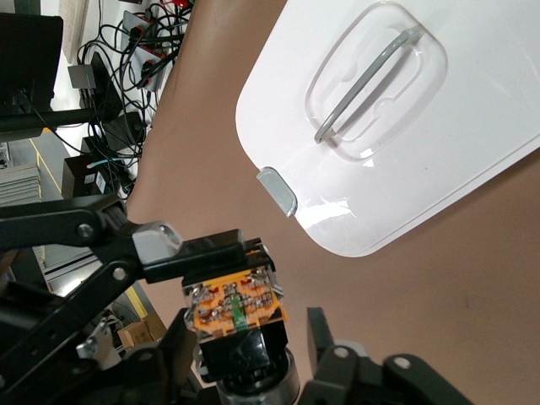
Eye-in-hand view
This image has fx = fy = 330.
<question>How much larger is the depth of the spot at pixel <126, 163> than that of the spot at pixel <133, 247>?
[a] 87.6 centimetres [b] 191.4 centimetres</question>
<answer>a</answer>
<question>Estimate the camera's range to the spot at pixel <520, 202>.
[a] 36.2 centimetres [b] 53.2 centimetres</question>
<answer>a</answer>
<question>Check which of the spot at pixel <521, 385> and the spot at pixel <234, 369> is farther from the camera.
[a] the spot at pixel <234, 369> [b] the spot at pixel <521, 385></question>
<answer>b</answer>
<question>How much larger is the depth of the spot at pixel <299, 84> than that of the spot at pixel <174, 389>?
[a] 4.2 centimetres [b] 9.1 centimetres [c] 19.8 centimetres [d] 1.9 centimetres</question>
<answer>c</answer>
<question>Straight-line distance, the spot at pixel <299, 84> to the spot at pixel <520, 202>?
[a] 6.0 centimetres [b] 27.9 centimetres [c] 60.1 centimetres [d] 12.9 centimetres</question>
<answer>b</answer>
